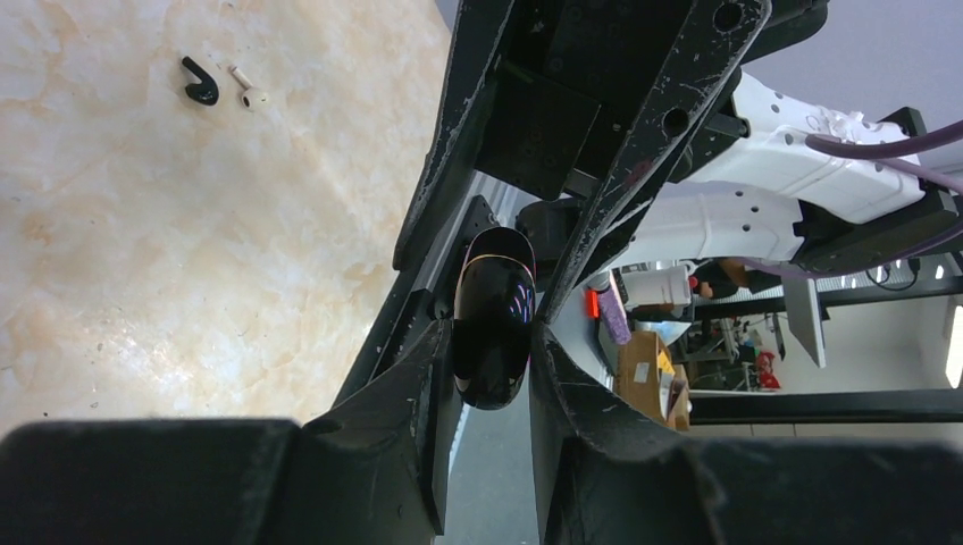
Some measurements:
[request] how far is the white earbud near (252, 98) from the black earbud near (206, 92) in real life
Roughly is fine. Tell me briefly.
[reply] 36 millimeters
